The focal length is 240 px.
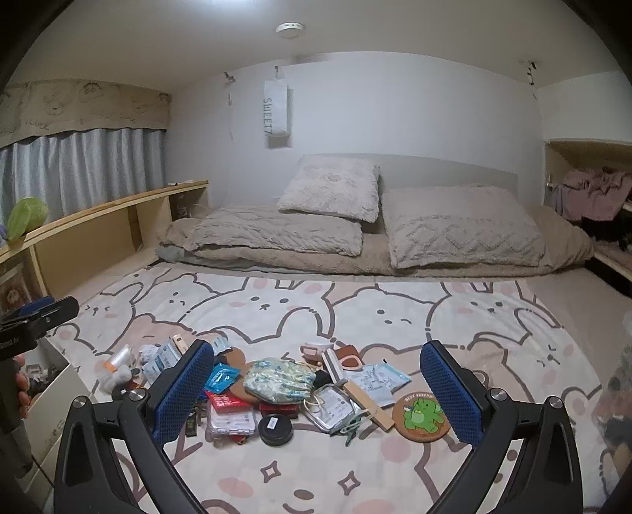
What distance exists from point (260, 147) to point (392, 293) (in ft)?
3.187

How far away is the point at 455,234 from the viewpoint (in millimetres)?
735

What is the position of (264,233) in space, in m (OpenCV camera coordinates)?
(-0.189, -0.137, 0.844)

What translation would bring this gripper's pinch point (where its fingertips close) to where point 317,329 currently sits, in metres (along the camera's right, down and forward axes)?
(-0.003, 0.088, 0.399)

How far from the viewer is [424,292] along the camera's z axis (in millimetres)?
645

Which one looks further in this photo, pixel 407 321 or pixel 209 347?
pixel 407 321

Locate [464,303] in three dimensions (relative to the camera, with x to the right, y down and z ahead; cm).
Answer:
(39.3, 8.3, 57.0)

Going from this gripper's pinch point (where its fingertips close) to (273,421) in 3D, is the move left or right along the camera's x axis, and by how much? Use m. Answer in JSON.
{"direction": "left", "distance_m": 0.066}

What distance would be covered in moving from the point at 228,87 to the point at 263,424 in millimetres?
1459

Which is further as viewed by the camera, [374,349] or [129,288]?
[129,288]

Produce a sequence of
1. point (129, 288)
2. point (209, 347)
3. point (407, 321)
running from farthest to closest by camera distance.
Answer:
1. point (129, 288)
2. point (407, 321)
3. point (209, 347)

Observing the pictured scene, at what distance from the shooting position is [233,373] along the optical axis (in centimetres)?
36.4

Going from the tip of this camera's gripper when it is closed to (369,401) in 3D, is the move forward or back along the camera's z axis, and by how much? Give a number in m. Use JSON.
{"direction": "forward", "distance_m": 0.188}

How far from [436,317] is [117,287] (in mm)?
1003

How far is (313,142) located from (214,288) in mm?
819

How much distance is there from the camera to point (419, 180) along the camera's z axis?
1043mm

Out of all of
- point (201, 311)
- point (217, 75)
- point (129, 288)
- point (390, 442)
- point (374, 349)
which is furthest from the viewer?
point (217, 75)

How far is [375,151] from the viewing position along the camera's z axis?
40.80 inches

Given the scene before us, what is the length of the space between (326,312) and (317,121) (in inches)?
36.51

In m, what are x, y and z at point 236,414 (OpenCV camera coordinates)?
(-0.119, 0.207, 0.298)

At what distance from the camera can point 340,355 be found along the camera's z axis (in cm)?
42.5

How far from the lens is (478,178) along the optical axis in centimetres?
97.9

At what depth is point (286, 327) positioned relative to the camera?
54.2 centimetres

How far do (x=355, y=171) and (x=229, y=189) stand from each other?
70.6 centimetres

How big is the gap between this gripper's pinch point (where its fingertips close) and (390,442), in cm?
26.2

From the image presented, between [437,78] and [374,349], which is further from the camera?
[437,78]

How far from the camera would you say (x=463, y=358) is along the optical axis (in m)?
0.397
